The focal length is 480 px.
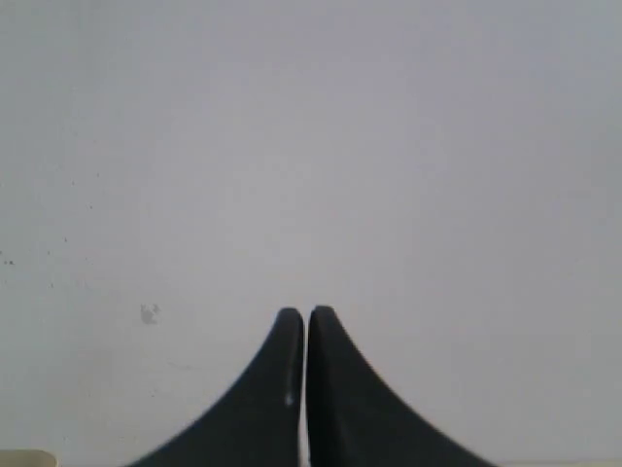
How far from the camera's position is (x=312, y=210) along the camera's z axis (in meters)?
0.660

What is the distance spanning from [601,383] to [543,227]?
0.231 metres

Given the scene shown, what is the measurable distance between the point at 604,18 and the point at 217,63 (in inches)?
20.02

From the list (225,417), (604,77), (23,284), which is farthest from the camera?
(23,284)

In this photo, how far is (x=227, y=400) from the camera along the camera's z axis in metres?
0.074

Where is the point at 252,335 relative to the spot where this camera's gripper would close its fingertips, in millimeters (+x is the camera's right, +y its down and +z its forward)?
(-81, 142, 564)

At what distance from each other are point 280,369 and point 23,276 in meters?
0.748

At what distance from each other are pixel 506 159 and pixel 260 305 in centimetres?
38.9

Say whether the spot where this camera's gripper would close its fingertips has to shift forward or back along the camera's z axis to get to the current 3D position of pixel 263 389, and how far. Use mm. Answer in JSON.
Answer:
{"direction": "back", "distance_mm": 41}

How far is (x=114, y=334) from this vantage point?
70.4 centimetres

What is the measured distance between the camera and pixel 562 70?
626mm

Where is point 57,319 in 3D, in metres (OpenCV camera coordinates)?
(-0.369, 0.156, 0.709)

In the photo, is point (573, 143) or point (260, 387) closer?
point (260, 387)

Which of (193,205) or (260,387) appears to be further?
(193,205)

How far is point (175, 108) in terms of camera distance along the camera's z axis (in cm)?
66.2

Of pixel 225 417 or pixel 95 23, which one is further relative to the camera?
pixel 95 23

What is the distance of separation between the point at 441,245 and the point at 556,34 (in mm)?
309

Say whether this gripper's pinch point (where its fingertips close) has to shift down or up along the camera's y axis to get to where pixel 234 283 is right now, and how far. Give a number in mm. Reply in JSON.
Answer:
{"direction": "down", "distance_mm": 68}

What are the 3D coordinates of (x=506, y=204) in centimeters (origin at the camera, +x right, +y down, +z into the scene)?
(26.4, -1.1, 64.4)

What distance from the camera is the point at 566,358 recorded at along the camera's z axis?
2.161 feet

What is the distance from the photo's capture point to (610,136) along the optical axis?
2.066 ft

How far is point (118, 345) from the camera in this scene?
70.6 centimetres

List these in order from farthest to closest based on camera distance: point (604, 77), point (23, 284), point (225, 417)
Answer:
point (23, 284) > point (604, 77) > point (225, 417)

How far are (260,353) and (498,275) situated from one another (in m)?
0.624

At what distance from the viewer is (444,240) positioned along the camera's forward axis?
65.3cm

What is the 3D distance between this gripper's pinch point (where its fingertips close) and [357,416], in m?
0.050

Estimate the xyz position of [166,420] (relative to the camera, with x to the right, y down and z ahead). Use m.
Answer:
(-0.210, 0.306, 0.712)
